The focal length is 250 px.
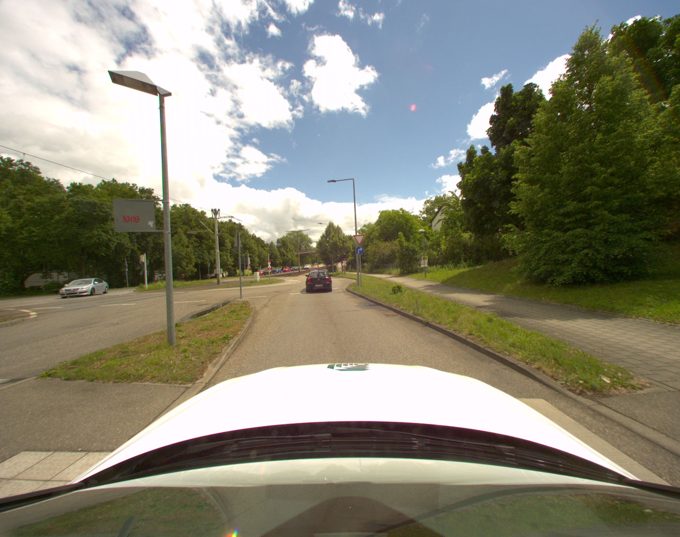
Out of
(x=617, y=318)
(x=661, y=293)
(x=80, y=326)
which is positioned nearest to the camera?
(x=617, y=318)

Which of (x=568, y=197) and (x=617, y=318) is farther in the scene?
(x=568, y=197)

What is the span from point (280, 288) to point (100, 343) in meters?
14.2

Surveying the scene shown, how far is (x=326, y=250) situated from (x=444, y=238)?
22.6 m

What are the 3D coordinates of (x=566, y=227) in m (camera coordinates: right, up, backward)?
(7.68, 1.35, -8.82)

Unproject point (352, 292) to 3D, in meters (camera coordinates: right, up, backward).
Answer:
(0.49, -1.53, -15.28)

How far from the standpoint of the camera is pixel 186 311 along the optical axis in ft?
33.3

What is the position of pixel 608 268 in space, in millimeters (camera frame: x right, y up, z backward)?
(8365, -61, -8063)

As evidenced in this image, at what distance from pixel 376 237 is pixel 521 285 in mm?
33002

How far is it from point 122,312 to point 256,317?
6394 mm

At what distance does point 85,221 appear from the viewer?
29.6 m

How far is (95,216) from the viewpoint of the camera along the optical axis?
30196 millimetres

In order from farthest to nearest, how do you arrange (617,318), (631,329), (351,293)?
(351,293) → (617,318) → (631,329)

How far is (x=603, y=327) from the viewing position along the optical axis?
5.04 meters

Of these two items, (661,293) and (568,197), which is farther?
(568,197)

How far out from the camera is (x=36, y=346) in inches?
220

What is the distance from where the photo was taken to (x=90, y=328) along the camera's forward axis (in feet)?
24.2

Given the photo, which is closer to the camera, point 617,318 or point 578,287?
point 617,318

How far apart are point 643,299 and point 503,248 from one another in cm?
521

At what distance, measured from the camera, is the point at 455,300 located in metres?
9.69

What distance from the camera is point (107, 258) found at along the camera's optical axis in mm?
34254

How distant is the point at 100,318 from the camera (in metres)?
9.11

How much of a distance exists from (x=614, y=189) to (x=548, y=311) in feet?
15.7
